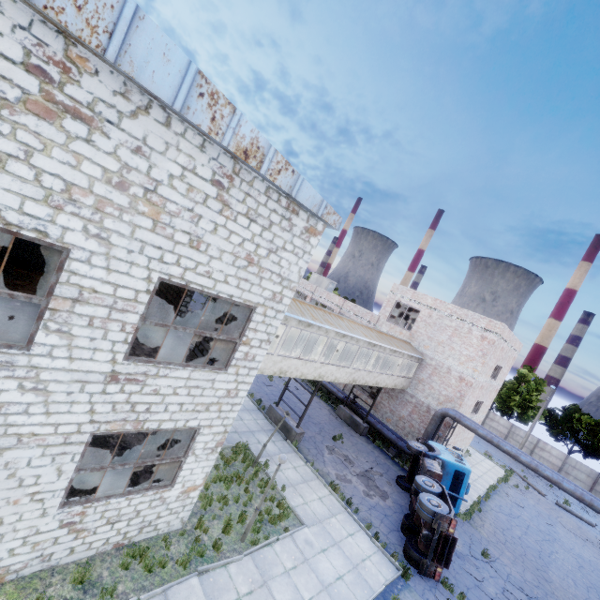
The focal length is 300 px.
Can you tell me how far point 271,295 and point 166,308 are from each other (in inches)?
317

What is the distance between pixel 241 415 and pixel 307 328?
26.2 ft

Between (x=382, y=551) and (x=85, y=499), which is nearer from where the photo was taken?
(x=85, y=499)

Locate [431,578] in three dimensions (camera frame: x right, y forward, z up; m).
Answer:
(5.63, 12.82, -11.92)

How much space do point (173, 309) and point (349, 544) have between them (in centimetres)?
1270

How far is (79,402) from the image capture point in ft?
21.4

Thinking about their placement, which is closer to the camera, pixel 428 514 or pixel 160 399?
pixel 160 399

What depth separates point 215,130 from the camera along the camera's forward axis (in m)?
6.02

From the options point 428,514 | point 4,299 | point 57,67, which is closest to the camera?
point 57,67

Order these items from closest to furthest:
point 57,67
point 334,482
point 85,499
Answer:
point 57,67 < point 85,499 < point 334,482

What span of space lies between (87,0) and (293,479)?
677 inches

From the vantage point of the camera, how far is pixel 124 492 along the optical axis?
26.9 feet

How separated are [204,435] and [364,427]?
17305 mm

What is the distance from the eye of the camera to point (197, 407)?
860 centimetres

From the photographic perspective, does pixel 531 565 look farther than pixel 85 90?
Yes

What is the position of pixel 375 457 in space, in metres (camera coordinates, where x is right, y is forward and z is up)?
(5.34, 21.23, -11.11)

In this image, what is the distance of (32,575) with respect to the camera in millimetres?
7227

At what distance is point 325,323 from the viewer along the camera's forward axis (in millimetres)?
15266

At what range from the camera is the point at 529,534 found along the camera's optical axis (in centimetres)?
2058

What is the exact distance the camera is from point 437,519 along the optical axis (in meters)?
12.6

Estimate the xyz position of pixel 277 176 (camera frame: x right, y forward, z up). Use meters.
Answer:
(-0.55, 7.25, 2.98)

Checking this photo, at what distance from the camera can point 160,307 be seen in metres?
15.0

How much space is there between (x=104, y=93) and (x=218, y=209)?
8.99 ft
